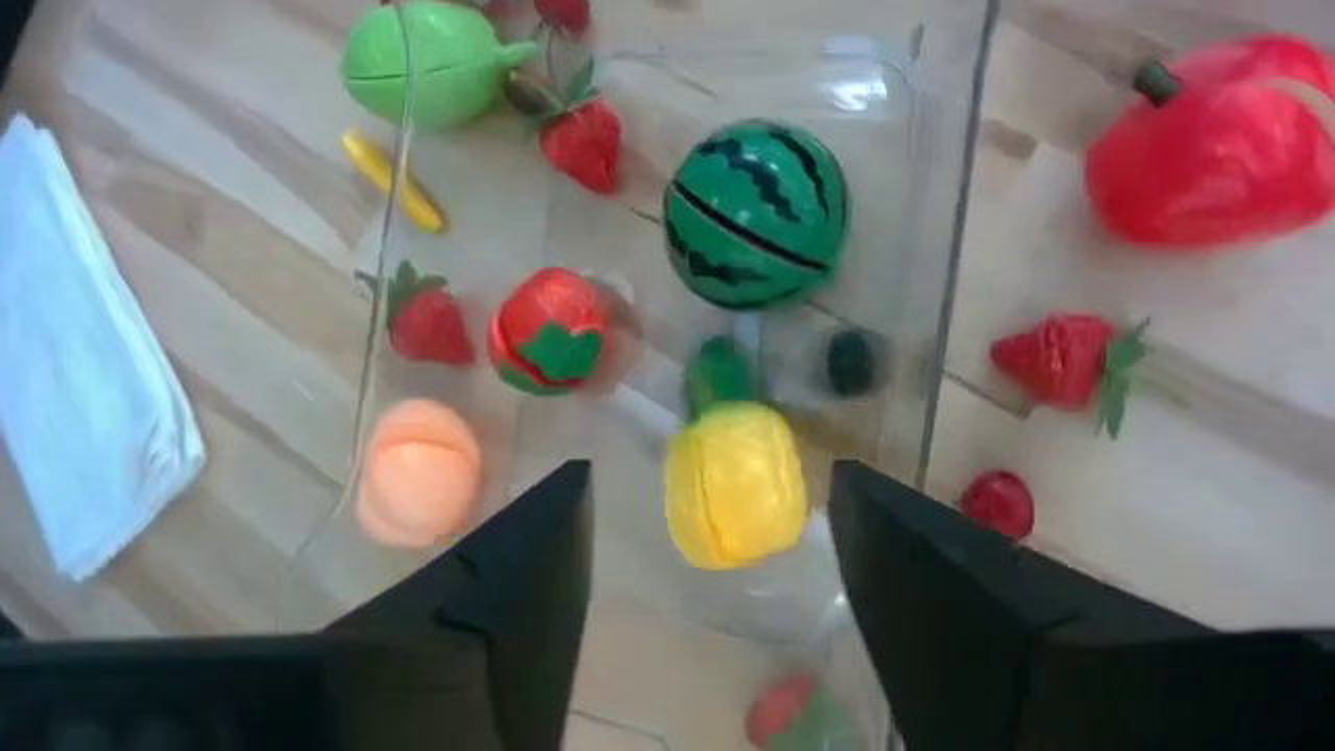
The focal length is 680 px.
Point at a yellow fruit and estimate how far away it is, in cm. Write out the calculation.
Pixel: (735, 485)
Opposite edges: (721, 406), (745, 565)
Apparent size = √((745 − 721)² + (565 − 406)²) = 161 px
True size ≈ 5.2 cm
Depth = focal length × true size ÷ apparent size = 680 × 5.2 ÷ 161 = 22.0 cm
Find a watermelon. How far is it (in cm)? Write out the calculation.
Pixel: (756, 213)
Opposite edges: (755, 119), (755, 309)
Apparent size = 309 − 119 = 190 px
True size ≈ 5.9 cm
Depth = focal length × true size ÷ apparent size = 680 × 5.9 ÷ 190 = 21.1 cm
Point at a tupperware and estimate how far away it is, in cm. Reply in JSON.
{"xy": [950, 230], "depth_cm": 24.3}
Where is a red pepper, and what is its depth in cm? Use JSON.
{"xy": [1223, 144], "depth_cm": 17.6}
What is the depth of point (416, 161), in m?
0.31
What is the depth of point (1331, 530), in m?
0.21
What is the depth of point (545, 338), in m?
0.24
